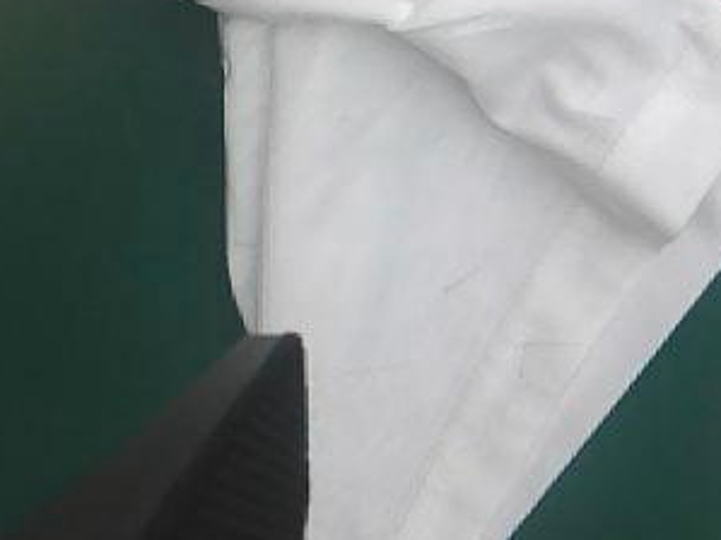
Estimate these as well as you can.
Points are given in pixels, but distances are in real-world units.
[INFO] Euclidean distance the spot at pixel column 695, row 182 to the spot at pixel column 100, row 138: 15.1 centimetres
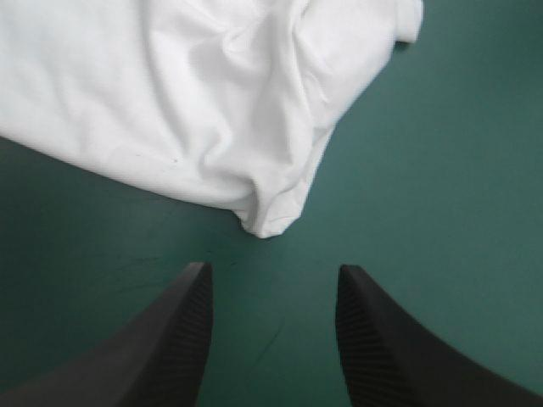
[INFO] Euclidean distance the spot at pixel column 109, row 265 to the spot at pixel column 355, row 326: 23.8 centimetres
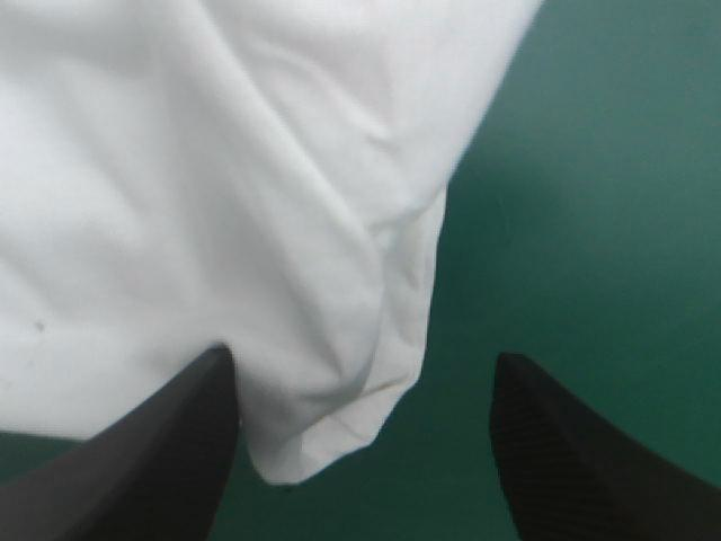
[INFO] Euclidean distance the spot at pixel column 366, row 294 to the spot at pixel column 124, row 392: 7.7 centimetres
